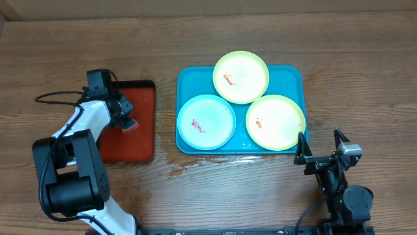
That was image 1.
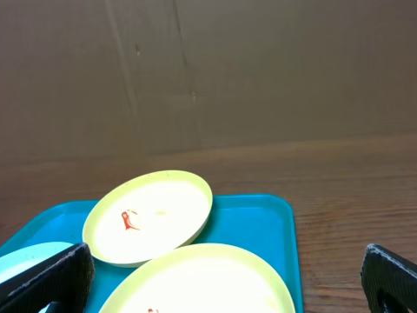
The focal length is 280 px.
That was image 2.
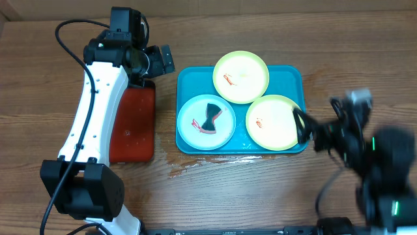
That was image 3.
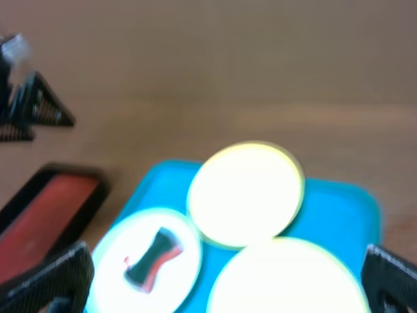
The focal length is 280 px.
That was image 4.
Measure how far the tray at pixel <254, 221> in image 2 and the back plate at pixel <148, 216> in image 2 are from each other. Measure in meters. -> Around 0.159 m, point to point.
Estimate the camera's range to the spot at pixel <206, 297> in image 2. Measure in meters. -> It's 0.290 m away.
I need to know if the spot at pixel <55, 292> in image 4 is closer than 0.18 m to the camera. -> Yes.
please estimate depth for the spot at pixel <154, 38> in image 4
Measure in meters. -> Its depth is about 0.660 m.
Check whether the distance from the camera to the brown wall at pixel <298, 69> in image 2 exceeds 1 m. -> No.
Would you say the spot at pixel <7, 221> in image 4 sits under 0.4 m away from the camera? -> No.
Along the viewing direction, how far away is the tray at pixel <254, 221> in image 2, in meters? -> Approximately 0.390 m.
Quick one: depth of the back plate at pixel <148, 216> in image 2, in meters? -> About 0.431 m.
